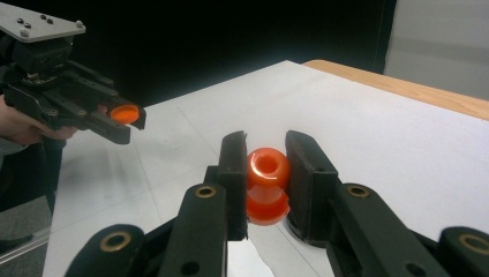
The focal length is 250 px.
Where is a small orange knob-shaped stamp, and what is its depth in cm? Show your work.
Location: (269, 166)
Edge pixels: (268, 148), (268, 224)
Size in pixels = 224 - 148 = 76 px
Actual size ~ 3.0 cm
Distance = focal length * actual size / size in pixels = 250 * 3.0 / 76 = 9.9 cm
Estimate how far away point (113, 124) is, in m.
0.238
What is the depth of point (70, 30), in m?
0.237
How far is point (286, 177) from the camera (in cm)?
9.3
